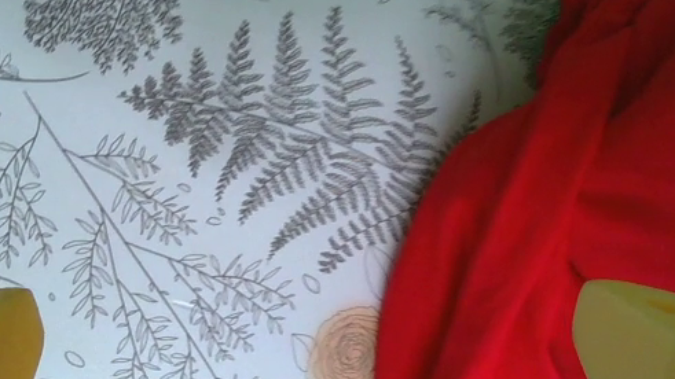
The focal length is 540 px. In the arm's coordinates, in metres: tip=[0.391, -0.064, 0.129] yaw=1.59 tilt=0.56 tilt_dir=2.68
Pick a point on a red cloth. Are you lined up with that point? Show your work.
Red cloth: pixel (601, 180)
Going straight down, the gripper lands at: (220, 215)
Offset right in the picture ~ 0.110 m
Offset up in the picture ~ 0.015 m
Picture right, in the arm's axes = (cos(yaw), sin(yaw)) = (cos(1.59), sin(1.59)) = (-0.019, 1.000)
Picture up, in the arm's axes = (-sin(yaw), cos(yaw)) = (-1.000, -0.019)
Move = offset right * picture right + offset up * picture up = 0.110 * (-0.019, 1.000) + 0.015 * (-1.000, -0.019) = (-0.017, 0.110) m
New position = tip + move = (0.391, -0.064) + (-0.017, 0.110) = (0.374, 0.046) m
Length of the move = sqrt((-0.017)**2 + 0.110**2) = 0.111 m
Lined up (within 0.02 m)? 0.111 >= 0.02, so no
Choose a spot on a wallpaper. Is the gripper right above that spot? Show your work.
Wallpaper: pixel (183, 30)
Going straight down, the gripper lands at: (220, 215)
Offset right in the picture ~ -0.013 m
Offset up in the picture ~ 0.070 m
Picture right, in the arm's axes = (cos(yaw), sin(yaw)) = (cos(1.59), sin(1.59)) = (-0.019, 1.000)
Picture up, in the arm's axes = (-sin(yaw), cos(yaw)) = (-1.000, -0.019)
Move = offset right * picture right + offset up * picture up = -0.013 * (-0.019, 1.000) + 0.070 * (-1.000, -0.019) = (-0.070, -0.014) m
New position = tip + move = (0.391, -0.064) + (-0.070, -0.014) = (0.321, -0.078) m
Length of the move = sqrt((-0.070)**2 + (-0.014)**2) = 0.071 m
Lined up (within 0.02 m)? 0.071 >= 0.02, so no
